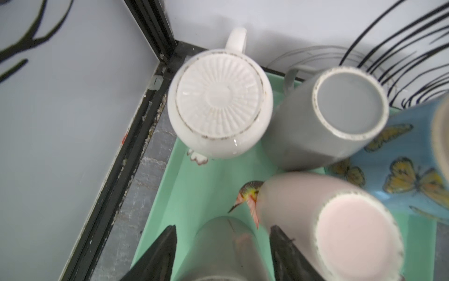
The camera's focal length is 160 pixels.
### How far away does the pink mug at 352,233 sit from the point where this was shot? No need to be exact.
Maybe 9 centimeters.

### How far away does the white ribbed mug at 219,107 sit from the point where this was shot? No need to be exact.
Maybe 13 centimeters.

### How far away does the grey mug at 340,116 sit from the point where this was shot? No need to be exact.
Maybe 11 centimeters.

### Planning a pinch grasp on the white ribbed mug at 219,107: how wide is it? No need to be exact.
Approximately 9 centimeters.

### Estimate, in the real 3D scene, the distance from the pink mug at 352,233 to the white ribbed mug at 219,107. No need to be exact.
That's roughly 12 centimeters.

